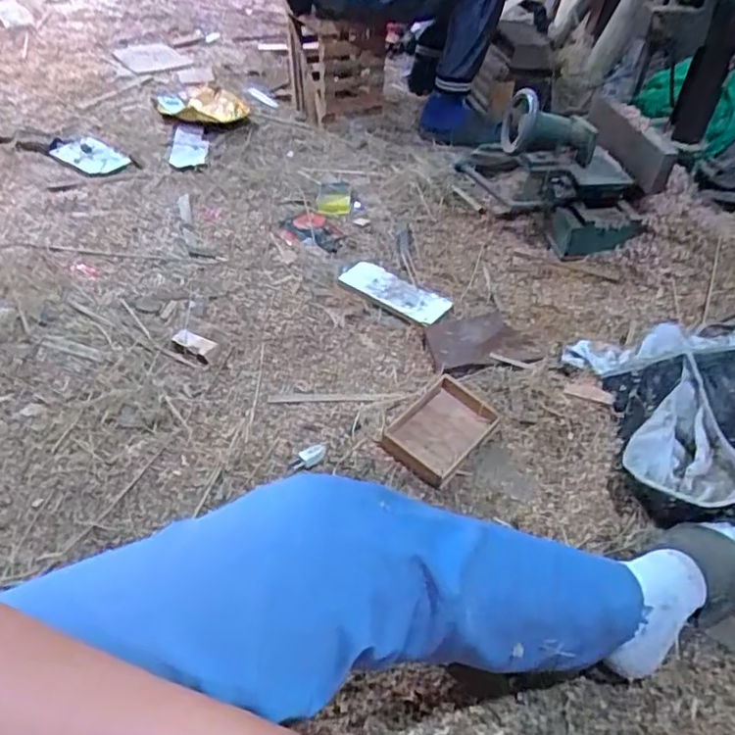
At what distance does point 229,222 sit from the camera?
4.371 ft

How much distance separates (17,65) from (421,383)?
1605mm

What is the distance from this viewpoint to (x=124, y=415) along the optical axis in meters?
0.911

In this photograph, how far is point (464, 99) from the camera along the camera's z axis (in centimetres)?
172.8

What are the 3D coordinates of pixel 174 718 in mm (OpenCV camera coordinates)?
(-104, 190, 329)

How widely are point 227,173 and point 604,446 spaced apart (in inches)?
42.28

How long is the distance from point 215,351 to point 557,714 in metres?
0.725

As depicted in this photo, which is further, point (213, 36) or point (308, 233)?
point (213, 36)

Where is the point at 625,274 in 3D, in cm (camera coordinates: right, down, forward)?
(49.3, -17.7, 116.0)

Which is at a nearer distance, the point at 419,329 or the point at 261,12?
the point at 419,329

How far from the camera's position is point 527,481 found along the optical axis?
89.7cm

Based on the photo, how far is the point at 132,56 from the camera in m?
1.886

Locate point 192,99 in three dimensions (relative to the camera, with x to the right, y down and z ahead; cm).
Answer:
(-48.8, -74.7, 169.4)

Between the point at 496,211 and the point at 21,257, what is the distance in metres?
0.976

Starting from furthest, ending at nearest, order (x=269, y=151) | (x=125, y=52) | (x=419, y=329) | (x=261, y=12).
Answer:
(x=261, y=12), (x=125, y=52), (x=269, y=151), (x=419, y=329)

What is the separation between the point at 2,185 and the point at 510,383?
120.0cm

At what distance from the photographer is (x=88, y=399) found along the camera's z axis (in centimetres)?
92.9

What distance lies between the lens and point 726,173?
1.393 m

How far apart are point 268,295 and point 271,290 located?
1.5 cm

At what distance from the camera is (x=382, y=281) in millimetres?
1189

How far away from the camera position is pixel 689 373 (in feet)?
2.948

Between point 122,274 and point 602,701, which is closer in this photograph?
point 602,701

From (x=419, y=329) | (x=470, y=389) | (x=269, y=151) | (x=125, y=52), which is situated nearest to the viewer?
(x=470, y=389)
